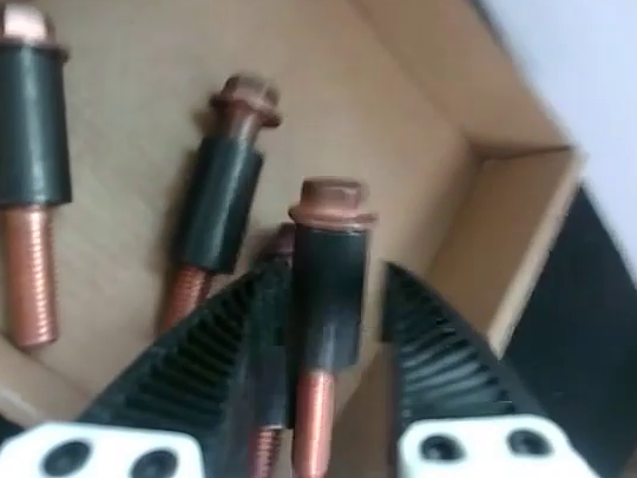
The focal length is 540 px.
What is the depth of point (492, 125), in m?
0.212
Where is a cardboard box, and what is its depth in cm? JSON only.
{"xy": [340, 5], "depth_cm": 19.8}
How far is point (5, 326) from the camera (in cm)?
13.4
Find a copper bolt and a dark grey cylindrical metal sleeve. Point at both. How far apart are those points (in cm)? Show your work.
Copper bolt: at (28, 235), depth ≈ 13.1 cm
Dark grey cylindrical metal sleeve: at (18, 77), depth ≈ 12.7 cm
Offset across the image ≈ 3.8 cm
Depth offset = 13.1 - 12.7 = 0.4 cm
Total distance = sqrt(offset across the image^2 + depth offset^2) = sqrt(3.8^2 + 0.4^2) = 3.8 cm
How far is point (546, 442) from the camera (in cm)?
7.6
